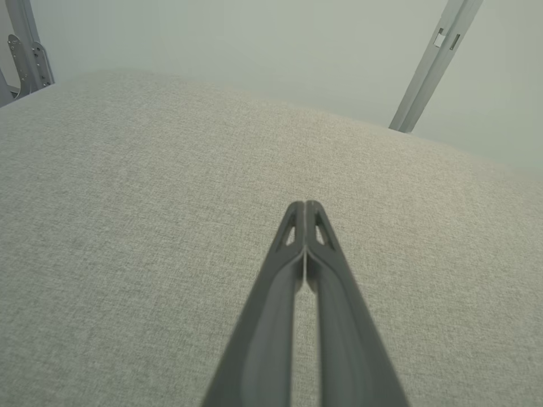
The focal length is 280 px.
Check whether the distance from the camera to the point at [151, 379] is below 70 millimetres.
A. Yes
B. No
B. No
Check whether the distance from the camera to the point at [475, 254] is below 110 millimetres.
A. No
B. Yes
A. No
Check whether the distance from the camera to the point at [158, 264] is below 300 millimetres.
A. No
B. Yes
B. Yes
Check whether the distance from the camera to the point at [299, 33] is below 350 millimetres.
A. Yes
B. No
B. No
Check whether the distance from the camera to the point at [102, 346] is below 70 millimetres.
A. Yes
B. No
B. No
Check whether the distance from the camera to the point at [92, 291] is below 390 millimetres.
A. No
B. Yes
B. Yes
